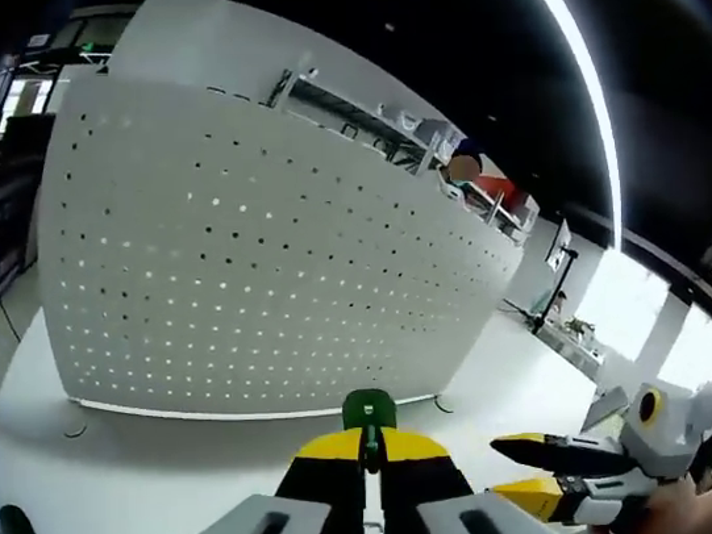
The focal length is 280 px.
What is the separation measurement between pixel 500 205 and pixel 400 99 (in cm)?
235.0

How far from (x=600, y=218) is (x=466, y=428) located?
16.080 ft

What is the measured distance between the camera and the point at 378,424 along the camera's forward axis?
10.3cm

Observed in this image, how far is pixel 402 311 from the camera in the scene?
0.381 metres

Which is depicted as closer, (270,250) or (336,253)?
(270,250)

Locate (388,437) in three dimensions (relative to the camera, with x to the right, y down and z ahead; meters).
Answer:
(0.011, 0.060, 0.085)

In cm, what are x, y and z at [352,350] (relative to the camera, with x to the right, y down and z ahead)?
(-0.6, 11.4, 36.8)

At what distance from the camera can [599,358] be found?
2.144 meters

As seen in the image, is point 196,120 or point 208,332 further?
point 208,332

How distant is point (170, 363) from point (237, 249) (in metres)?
0.156

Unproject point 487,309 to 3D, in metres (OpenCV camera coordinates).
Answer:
(0.260, 0.080, 0.502)

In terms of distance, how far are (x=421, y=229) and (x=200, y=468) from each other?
1.314 ft

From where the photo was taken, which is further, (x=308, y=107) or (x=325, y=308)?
(x=308, y=107)

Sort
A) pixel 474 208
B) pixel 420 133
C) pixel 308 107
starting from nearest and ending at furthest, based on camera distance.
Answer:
pixel 308 107, pixel 420 133, pixel 474 208

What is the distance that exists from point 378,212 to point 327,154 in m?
0.087

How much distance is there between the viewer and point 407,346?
424 mm

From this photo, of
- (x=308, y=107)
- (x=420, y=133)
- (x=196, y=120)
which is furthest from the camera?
(x=420, y=133)

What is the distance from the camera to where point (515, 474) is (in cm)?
36.6

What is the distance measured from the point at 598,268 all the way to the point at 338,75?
5.167 metres

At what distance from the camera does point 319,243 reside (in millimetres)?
281

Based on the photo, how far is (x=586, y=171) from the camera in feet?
8.222

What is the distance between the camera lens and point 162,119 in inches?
6.36

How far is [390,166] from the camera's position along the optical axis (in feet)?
0.915
